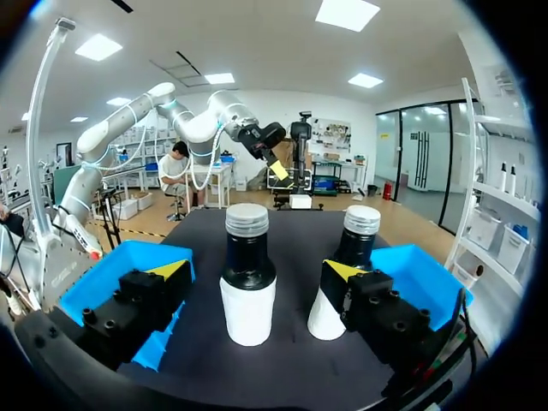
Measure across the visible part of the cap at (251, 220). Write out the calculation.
Physical span ≈ 3.8 cm
Edges: (225, 220), (268, 220)
Span in pixels = 268 − 225 = 43 px
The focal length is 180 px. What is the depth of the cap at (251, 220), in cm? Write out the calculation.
Distance = focal length × physical span ÷ span in pixels = 180 × 3.8 ÷ 43 = 15.9 cm
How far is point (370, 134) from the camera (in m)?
4.101
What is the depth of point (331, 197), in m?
3.757
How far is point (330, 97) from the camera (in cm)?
385.9
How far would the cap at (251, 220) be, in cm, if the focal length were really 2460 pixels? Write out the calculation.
Distance = focal length × physical span ÷ span in pixels = 2460 × 3.8 ÷ 43 = 217.4 cm
